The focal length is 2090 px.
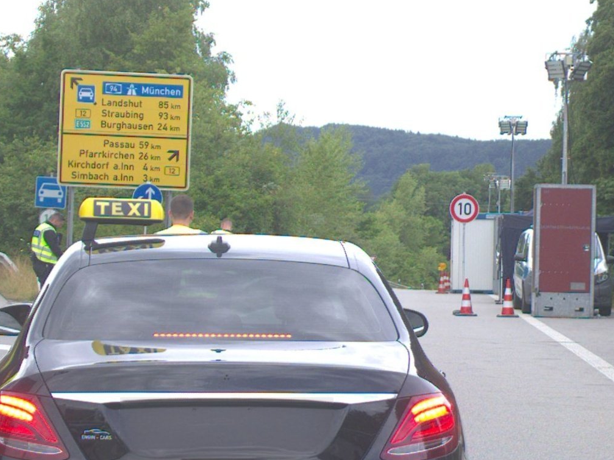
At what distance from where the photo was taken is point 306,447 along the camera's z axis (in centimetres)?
706

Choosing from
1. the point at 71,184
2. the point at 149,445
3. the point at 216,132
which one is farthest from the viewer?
the point at 216,132

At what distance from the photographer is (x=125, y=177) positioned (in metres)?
52.9

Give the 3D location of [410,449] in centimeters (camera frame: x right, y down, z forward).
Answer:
(35, 73, 703)

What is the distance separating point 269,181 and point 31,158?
39.6 feet

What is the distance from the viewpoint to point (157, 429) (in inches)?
259

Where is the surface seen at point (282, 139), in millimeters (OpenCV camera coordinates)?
(-865, -3096, 72338)

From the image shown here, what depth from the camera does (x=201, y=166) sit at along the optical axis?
53141 mm

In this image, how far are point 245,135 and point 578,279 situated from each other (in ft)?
80.5

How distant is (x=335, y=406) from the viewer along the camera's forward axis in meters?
6.94

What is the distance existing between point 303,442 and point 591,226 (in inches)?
1409

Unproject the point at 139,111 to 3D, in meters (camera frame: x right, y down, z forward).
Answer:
(-4.24, -2.99, 52.96)

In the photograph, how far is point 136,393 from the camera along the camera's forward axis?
6.91 m

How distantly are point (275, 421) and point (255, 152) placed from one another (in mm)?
55980

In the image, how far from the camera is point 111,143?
2083 inches

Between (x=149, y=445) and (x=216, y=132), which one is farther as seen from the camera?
(x=216, y=132)

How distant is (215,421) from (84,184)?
50815 millimetres

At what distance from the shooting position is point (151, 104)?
5300 centimetres

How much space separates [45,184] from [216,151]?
5.40m

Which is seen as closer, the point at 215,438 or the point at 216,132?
the point at 215,438

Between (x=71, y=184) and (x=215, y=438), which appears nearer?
(x=215, y=438)

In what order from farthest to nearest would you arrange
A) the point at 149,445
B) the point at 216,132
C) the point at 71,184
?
the point at 216,132
the point at 71,184
the point at 149,445

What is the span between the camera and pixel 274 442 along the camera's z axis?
6.94 metres
